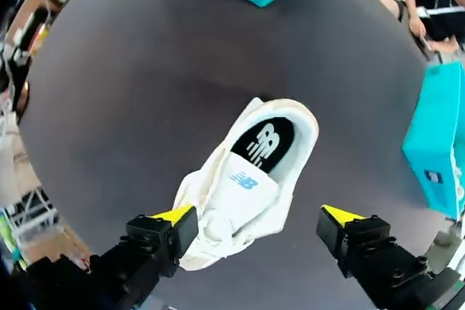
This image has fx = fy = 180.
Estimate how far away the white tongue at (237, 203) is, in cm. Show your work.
True size ~ 5.1 cm
Edge pixels: (214, 192), (258, 214)
Size in the image = sqrt((258 - 214)**2 + (214 - 192)**2) = 49 px
Distance from the camera = focal length * true size / size in the image = 180 * 5.1 / 49 = 18.7 cm
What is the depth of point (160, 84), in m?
0.238
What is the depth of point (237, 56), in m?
0.253
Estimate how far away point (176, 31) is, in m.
0.233
